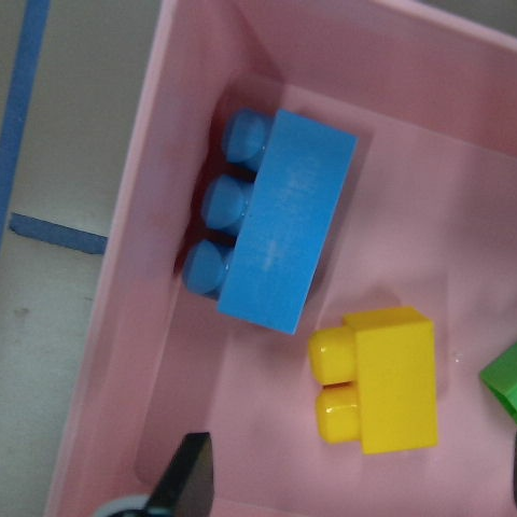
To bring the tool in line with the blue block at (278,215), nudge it left.
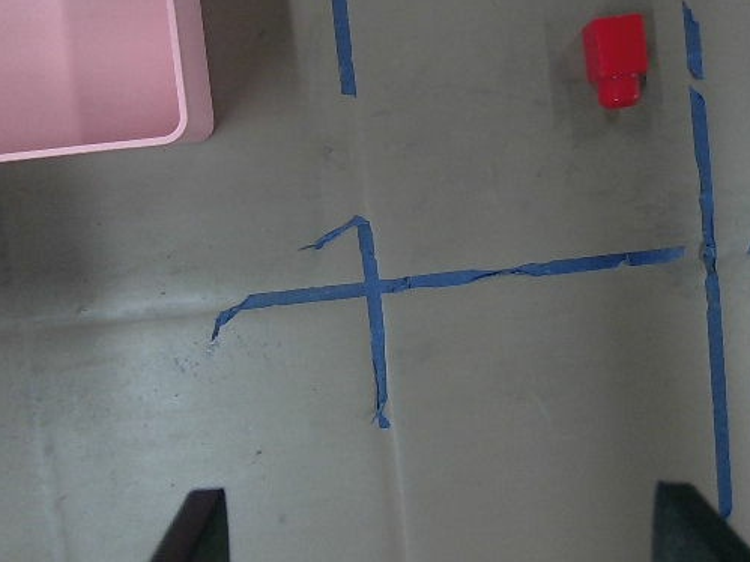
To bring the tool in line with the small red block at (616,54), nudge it right.
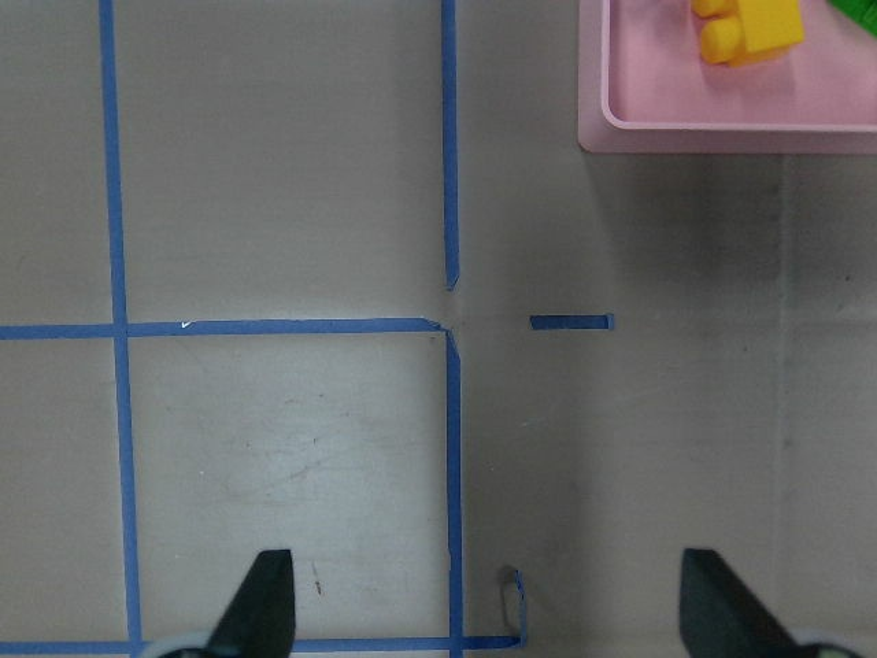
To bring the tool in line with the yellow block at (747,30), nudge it right.
